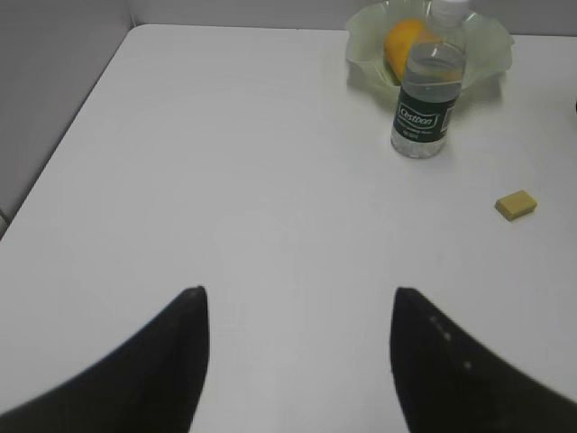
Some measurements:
**Question:** Find the distance between point [123, 375] and the camera. Tell me briefly.
**Answer:** Along the camera's viewing axis, point [123, 375] is 77 millimetres out.

**Question:** At what distance from the camera does point [500, 48] appear? Tell me briefly.
**Answer:** The camera is separated from point [500, 48] by 560 millimetres.

**Question:** camera to point [433, 325] distance pls
Tell me briefly.
**Answer:** The distance between the lens and point [433, 325] is 95 millimetres.

**Question:** Find the distance between point [113, 229] and the camera. Answer in a sentence.
**Answer:** From the viewpoint of this photo, point [113, 229] is 433 millimetres away.

**Question:** Depth of point [428, 204] from the viewer? Answer in a sentence.
**Answer:** From the viewpoint of this photo, point [428, 204] is 450 millimetres away.

**Question:** I'm wondering how far point [388, 185] is from point [356, 396]. Tell me briefly.
**Answer:** Point [356, 396] and point [388, 185] sit about 220 millimetres from each other.

**Question:** Need depth of point [388, 185] from the camera. Tell me briefly.
**Answer:** The camera depth at point [388, 185] is 468 millimetres.

**Question:** Range to point [356, 396]? Answer in a sentence.
**Answer:** From the look of it, point [356, 396] is 328 millimetres from the camera.

